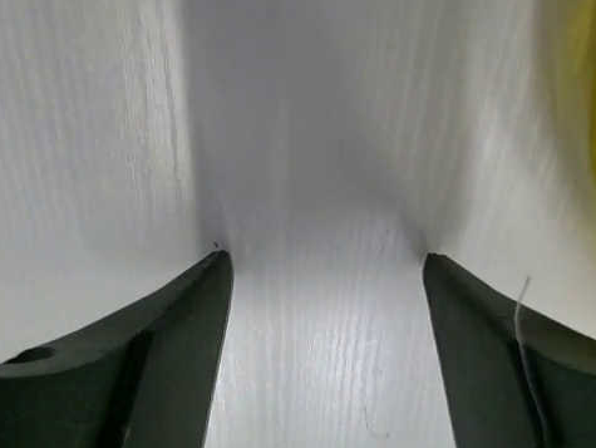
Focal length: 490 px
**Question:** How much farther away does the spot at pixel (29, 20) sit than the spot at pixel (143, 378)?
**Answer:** Along the optical axis, the spot at pixel (29, 20) is offset behind the spot at pixel (143, 378) by 30 millimetres.

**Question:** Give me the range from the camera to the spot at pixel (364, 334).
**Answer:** Measured from the camera, the spot at pixel (364, 334) is 169 millimetres away.

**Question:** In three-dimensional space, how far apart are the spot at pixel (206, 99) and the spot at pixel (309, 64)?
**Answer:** The distance separating the spot at pixel (206, 99) and the spot at pixel (309, 64) is roughly 28 millimetres.

